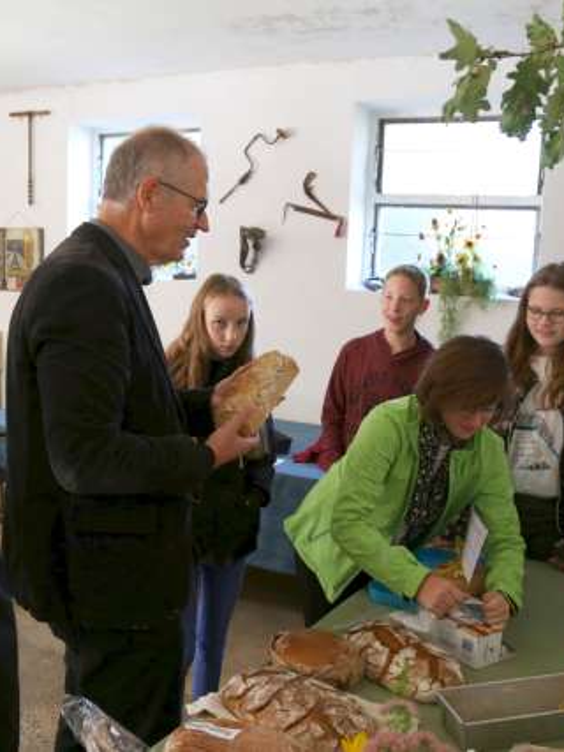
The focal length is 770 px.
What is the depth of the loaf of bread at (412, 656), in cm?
126.5
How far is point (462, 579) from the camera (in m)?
1.563
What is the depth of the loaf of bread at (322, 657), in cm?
125.6
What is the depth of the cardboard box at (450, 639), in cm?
138.6
